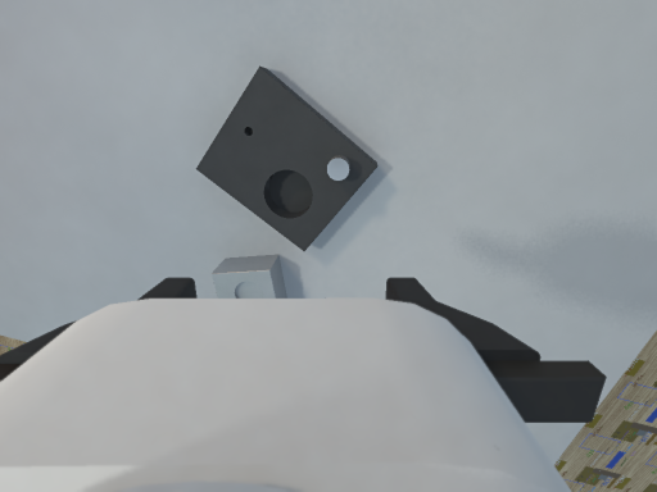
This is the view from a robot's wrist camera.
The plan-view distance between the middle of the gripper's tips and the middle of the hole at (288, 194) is 4 centimetres.
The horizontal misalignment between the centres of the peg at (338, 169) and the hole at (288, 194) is 5 centimetres.
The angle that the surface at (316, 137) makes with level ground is 0 deg.
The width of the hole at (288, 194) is 4 centimetres.
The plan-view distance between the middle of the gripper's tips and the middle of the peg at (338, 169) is 1 centimetre.
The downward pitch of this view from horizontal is 67 deg.
